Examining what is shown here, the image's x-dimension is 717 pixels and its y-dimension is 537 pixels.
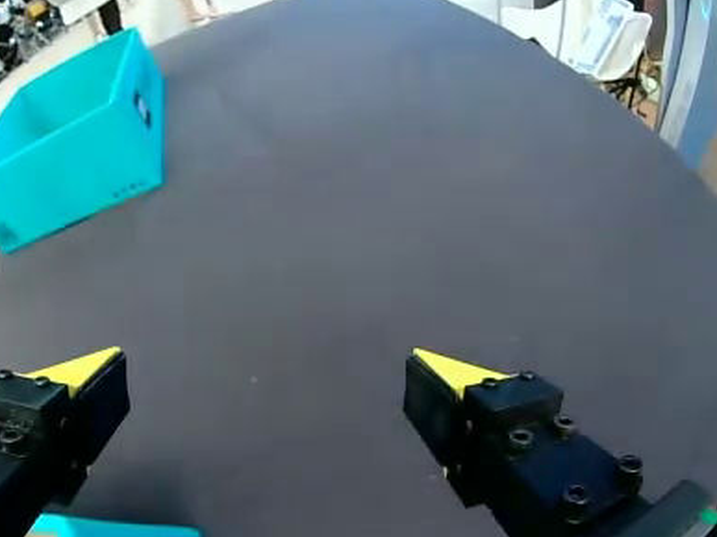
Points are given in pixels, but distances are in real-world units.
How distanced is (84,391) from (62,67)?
2.607 feet

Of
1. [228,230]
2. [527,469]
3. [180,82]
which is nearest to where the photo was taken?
[527,469]

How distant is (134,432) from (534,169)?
472 millimetres

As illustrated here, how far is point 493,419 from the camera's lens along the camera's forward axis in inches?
2.97

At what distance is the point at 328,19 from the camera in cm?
70.5

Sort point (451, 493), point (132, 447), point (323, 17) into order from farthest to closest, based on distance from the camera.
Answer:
point (323, 17) > point (132, 447) > point (451, 493)

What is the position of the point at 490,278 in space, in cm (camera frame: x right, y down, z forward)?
(11.7, 1.2, 33.4)

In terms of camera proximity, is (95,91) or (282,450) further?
(95,91)

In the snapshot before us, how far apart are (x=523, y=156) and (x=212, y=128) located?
1.408 feet

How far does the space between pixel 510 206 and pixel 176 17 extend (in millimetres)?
4520

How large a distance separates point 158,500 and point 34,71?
19.504ft

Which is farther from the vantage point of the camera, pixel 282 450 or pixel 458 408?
pixel 282 450

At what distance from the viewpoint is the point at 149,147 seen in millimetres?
440

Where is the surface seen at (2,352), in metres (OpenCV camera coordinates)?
(-0.414, 0.127, 0.322)

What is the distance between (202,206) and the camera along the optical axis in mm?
426

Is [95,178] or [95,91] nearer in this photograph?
[95,178]

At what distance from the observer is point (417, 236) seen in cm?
37.0

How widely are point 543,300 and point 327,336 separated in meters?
0.19

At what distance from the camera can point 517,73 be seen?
507 mm

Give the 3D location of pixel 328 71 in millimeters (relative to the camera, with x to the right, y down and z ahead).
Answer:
(-37, -310, 566)

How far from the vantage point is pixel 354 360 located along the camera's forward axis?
1.010 feet

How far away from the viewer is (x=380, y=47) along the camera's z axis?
1.960ft

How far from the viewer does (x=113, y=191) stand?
430 mm
